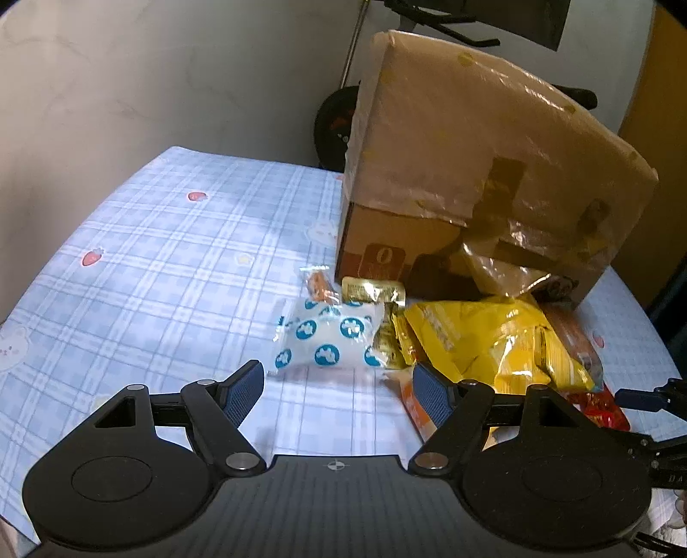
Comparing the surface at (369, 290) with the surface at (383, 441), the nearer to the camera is the surface at (383, 441).
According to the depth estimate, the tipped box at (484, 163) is 20 cm from the camera.
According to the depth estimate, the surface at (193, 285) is 26 cm from the camera.
